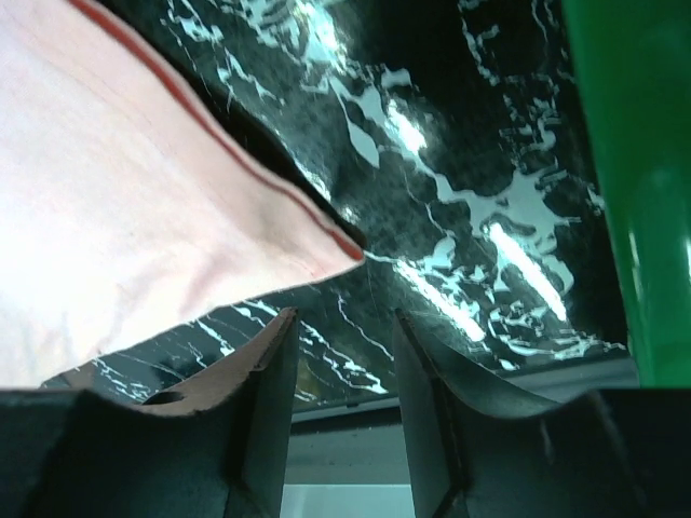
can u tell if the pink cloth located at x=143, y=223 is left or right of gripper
left

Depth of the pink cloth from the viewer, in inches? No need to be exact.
7 inches

